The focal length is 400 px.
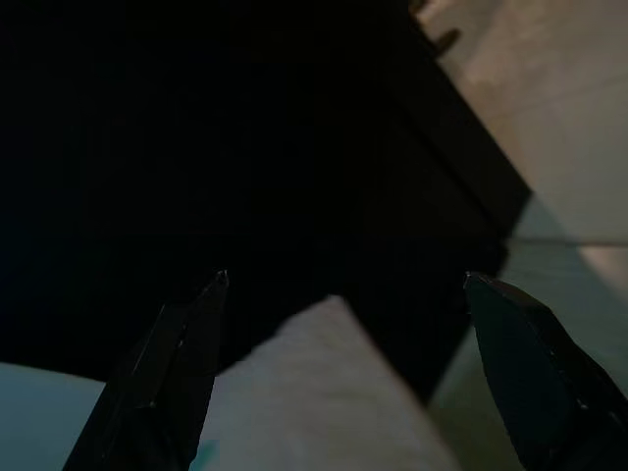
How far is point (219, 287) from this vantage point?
10.2 centimetres

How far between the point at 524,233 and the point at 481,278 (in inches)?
34.77

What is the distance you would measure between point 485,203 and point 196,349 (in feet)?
3.12

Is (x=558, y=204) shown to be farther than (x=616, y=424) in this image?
Yes

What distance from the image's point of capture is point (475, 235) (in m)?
0.91

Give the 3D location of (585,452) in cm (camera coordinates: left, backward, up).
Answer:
(-4.9, -7.0, -3.9)

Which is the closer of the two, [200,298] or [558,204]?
[200,298]

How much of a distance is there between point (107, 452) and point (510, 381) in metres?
0.08

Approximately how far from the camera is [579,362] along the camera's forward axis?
0.07 meters

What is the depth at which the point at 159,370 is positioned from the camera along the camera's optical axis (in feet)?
0.23

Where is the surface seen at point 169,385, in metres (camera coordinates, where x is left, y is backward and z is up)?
(0.026, -0.071, -0.028)

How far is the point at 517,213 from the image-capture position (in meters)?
0.93

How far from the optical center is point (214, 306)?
98mm

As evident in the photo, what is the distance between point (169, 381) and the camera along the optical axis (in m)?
0.07

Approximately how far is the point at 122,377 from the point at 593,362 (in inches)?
3.49

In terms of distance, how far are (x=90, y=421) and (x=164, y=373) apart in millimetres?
14

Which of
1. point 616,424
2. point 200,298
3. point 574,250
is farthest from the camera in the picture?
point 574,250

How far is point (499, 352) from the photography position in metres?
0.10

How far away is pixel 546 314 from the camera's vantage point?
84 millimetres

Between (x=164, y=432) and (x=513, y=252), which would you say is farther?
(x=513, y=252)

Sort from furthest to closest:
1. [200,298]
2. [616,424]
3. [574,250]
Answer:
1. [574,250]
2. [200,298]
3. [616,424]

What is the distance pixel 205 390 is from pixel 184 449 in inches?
0.54

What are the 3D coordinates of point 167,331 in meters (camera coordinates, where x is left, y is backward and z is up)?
(0.029, -0.080, -0.020)
